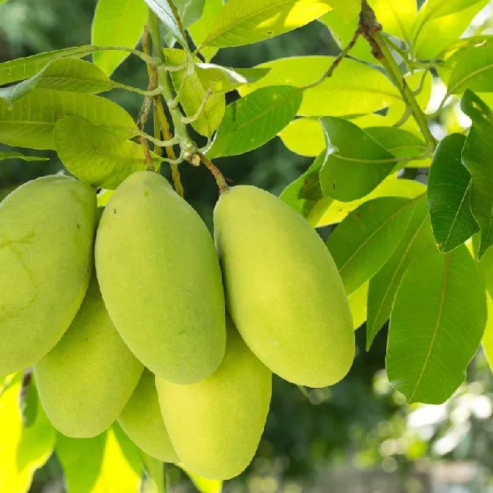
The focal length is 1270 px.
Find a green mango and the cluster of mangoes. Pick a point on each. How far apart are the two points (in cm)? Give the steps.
Green mango: at (162, 279), depth ~ 71.3 cm
Cluster of mangoes: at (154, 311), depth ~ 71.0 cm
Difference across the image ~ 1.9 cm
Depth difference = 71.3 - 71.0 = 0.3 cm
Total distance = sqrt(difference across the image**2 + depth difference**2) = sqrt(1.9**2 + 0.3**2) = 1.9 cm
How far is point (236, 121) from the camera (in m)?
0.844
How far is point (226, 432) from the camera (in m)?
0.749
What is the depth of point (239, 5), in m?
0.818
